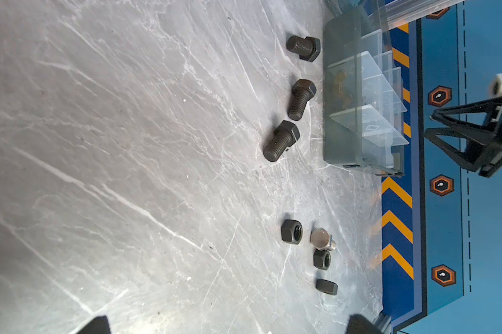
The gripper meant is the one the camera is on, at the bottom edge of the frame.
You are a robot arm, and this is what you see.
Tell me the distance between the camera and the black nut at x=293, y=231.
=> 10.5 in
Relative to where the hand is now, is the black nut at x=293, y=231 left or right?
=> Right
